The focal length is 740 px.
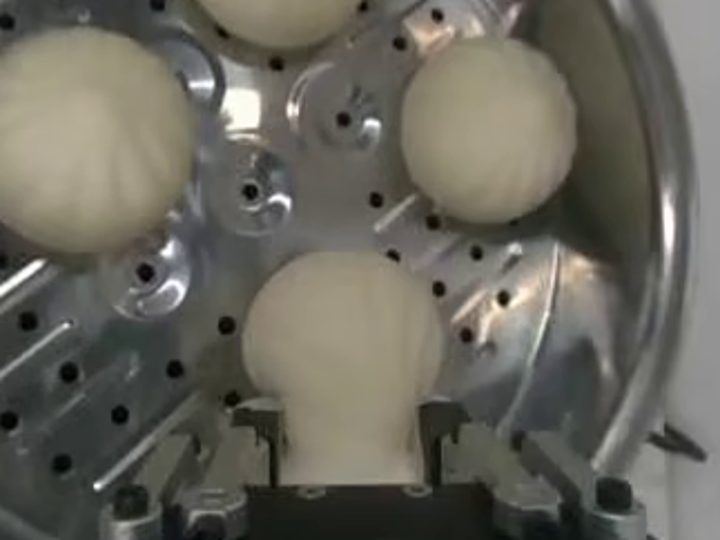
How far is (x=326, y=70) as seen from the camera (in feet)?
0.972

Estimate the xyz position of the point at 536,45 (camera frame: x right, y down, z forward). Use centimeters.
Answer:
(7.2, -9.2, 30.4)

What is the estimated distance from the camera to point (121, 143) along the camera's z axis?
225 millimetres

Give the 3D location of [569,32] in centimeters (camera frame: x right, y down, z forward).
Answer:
(8.2, -9.4, 29.2)

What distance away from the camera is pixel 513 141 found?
270mm

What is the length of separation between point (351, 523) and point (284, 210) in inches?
6.01

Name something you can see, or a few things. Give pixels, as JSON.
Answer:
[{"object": "baozi", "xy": [342, 342]}]

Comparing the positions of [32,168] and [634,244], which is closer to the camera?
[32,168]

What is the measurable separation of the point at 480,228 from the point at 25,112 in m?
0.179

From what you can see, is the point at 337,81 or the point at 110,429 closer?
the point at 110,429

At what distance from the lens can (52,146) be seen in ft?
0.714

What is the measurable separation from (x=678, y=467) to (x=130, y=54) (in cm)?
45.4

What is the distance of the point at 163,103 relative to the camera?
9.31 inches

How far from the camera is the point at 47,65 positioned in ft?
0.725

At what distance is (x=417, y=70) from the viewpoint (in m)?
0.308

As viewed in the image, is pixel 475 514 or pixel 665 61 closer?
pixel 475 514

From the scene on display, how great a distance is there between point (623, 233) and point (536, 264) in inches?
1.61

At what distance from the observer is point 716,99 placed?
543mm
